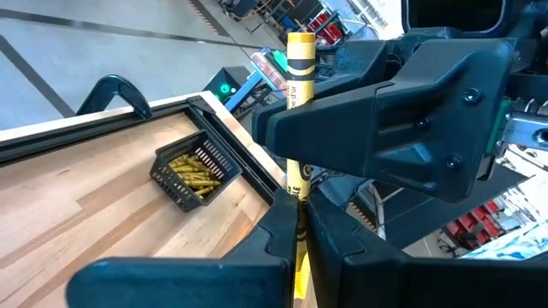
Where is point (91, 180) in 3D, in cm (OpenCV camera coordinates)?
(-24.3, 3.1, 36.2)

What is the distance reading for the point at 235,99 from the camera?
5.794 ft

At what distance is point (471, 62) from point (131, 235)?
0.390 meters

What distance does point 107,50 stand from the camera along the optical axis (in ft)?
6.690

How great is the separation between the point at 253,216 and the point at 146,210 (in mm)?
231

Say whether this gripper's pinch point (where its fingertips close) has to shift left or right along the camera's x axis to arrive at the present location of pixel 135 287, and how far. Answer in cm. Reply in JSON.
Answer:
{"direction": "left", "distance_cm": 2.8}

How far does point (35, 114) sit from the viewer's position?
129.8 centimetres

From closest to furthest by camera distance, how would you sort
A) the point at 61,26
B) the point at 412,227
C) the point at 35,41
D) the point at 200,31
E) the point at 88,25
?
the point at 35,41 < the point at 61,26 < the point at 88,25 < the point at 412,227 < the point at 200,31

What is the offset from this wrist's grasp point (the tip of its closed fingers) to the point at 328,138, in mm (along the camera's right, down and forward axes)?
(7, -25, -18)

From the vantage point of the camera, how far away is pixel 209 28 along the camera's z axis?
13.720ft

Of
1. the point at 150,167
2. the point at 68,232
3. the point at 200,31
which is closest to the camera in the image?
the point at 68,232

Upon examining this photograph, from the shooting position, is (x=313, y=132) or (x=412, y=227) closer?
(x=313, y=132)

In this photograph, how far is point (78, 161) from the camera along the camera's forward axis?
0.366m

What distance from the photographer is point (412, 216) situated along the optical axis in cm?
370.8

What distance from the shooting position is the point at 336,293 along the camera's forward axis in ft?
0.216

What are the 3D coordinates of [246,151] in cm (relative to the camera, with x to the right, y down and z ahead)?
(-7.3, -1.1, 68.4)

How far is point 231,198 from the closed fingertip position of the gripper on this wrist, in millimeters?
466

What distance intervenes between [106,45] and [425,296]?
8.355 ft

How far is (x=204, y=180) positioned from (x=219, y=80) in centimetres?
180.3

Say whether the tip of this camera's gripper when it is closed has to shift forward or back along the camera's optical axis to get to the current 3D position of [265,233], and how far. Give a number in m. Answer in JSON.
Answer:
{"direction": "back", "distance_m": 0.040}

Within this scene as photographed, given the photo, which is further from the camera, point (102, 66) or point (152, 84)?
point (152, 84)

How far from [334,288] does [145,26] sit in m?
3.227

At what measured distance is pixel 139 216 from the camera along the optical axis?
0.383 m

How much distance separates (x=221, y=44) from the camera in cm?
412.9

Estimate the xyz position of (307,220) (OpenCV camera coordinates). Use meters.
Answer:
(0.010, 0.020, 0.088)

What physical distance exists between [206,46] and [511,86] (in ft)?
12.855

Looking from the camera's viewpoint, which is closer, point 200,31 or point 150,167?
point 150,167
